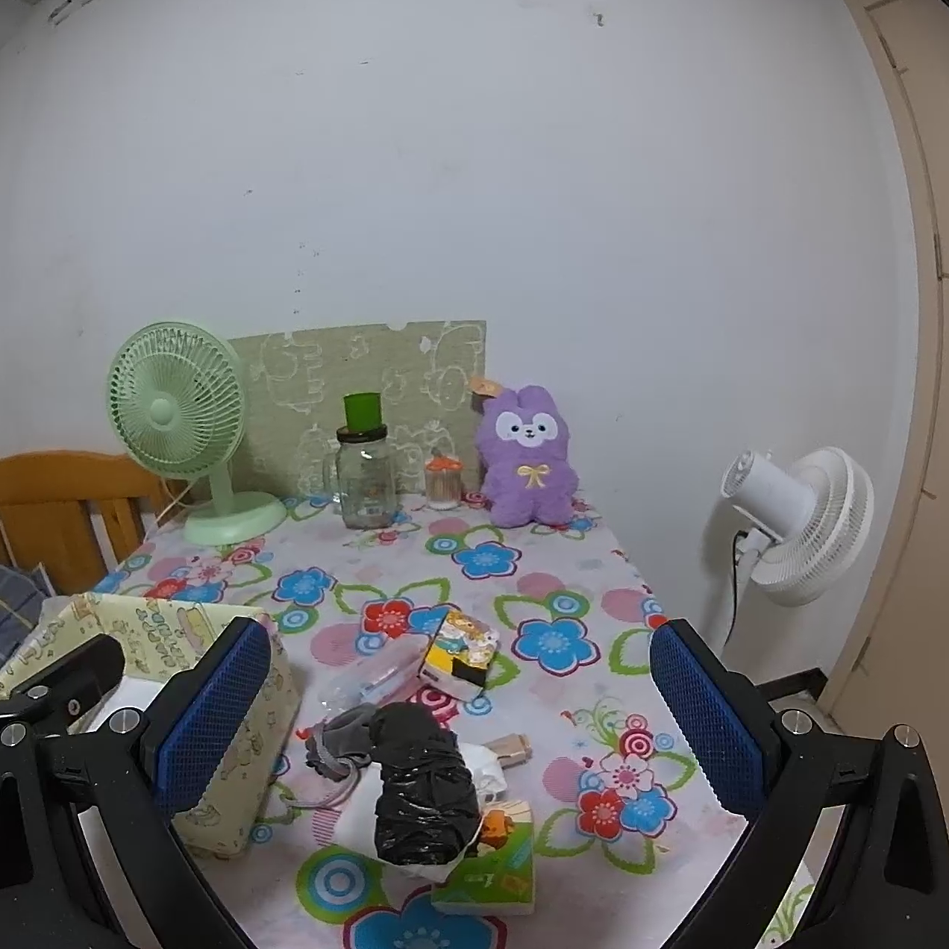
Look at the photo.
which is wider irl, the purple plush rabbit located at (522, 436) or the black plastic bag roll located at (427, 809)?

The purple plush rabbit.

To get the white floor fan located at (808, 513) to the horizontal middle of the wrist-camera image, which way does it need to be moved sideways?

Left.

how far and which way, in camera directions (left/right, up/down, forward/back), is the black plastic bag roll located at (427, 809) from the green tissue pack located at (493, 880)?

3.3 cm left; 5.1 cm up; 0.5 cm forward.

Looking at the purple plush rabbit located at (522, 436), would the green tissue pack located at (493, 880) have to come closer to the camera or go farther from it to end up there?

Farther.

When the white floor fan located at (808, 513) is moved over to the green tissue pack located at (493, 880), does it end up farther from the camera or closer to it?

Closer.

